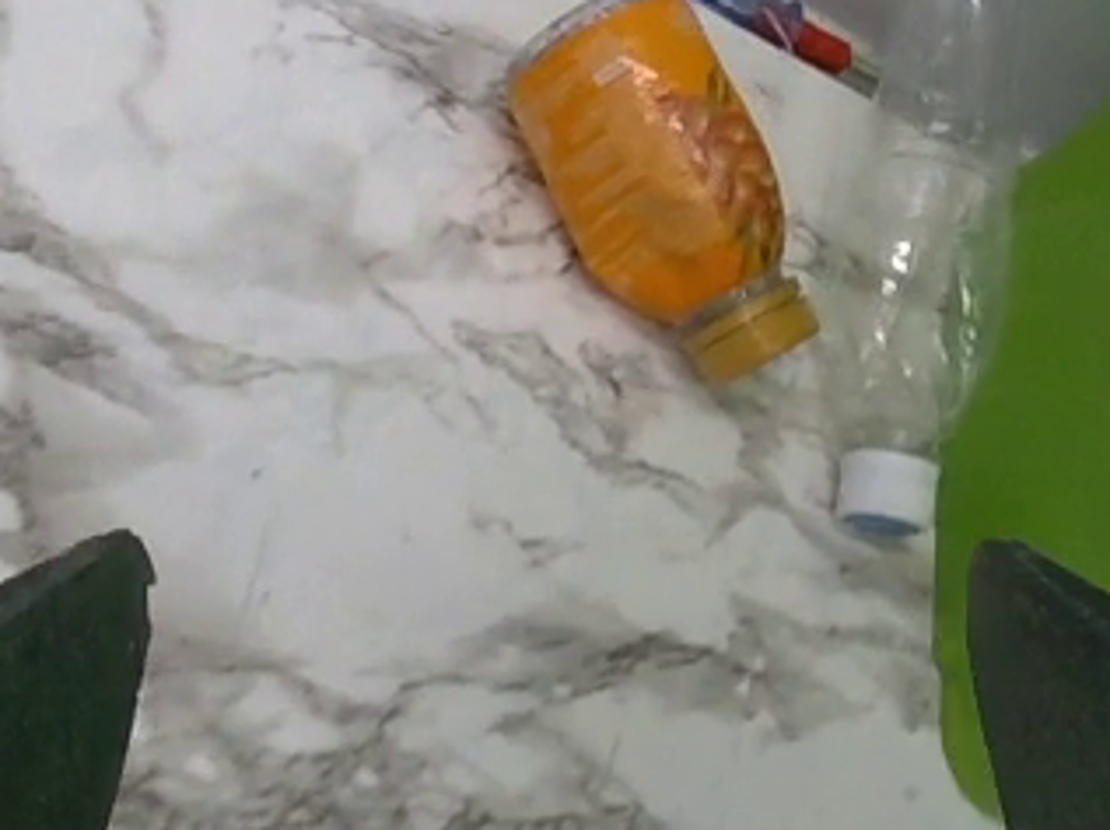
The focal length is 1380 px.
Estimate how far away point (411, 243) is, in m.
0.410
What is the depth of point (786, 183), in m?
0.489
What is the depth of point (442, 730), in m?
0.364
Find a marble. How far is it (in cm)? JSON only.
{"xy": [1, 162], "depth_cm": 36.1}
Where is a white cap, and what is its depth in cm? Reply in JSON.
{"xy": [880, 485], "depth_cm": 42.8}
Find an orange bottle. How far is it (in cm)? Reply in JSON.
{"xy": [632, 120], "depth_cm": 39.2}
